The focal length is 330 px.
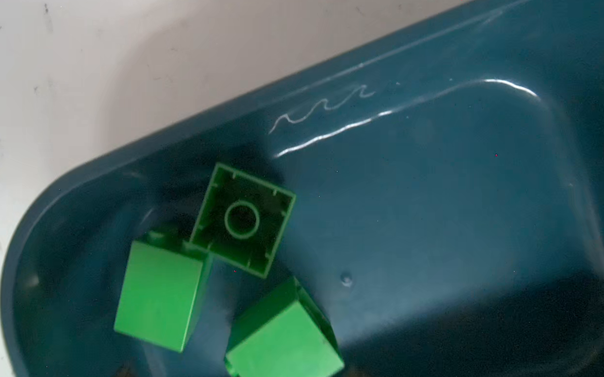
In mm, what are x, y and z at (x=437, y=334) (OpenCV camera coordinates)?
(63, 66, 173)

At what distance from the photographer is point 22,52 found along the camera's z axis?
14.8 cm

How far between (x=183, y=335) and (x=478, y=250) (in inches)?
5.49

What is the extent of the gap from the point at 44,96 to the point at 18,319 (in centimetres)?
11.1

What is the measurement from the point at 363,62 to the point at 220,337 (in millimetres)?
137

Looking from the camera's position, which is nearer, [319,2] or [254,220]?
[254,220]

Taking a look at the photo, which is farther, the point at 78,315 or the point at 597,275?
the point at 597,275

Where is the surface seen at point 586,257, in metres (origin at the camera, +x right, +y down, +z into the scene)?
(0.123, 0.029, 0.174)

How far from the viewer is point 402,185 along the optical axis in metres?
0.167

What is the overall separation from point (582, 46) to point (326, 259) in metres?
0.121

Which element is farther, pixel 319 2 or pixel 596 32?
pixel 319 2

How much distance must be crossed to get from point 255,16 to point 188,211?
9.4cm

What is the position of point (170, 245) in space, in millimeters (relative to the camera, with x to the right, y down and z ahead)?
(-56, 23, 131)

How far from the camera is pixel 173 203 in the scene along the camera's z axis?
154 millimetres

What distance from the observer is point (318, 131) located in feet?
0.516

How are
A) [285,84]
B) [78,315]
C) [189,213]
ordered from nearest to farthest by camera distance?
[285,84], [78,315], [189,213]

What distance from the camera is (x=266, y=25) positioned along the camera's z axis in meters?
0.158

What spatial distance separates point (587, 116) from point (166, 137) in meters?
0.168

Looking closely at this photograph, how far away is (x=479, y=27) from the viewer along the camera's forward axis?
10.8 cm

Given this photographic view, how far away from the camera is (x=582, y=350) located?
0.572ft

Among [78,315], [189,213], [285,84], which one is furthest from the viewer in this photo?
[189,213]

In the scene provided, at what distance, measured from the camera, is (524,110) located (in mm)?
167

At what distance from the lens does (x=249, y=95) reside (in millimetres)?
94
